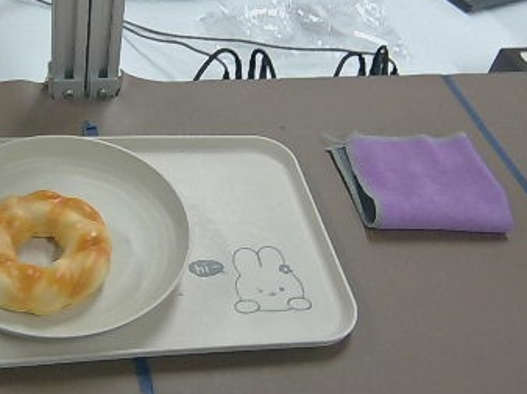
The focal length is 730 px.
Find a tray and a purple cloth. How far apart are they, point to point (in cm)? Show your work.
Tray: at (264, 282), depth ~ 56.4 cm
Purple cloth: at (409, 181), depth ~ 64.9 cm
Gap in the image plane ~ 16.1 cm
Depth gap = 64.9 - 56.4 = 8.5 cm
Straight-line distance = sqrt(gap in the image plane**2 + depth gap**2) = sqrt(16.1**2 + 8.5**2) = 18.2 cm
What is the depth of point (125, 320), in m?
0.493
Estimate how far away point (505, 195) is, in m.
0.643
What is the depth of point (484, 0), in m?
1.115
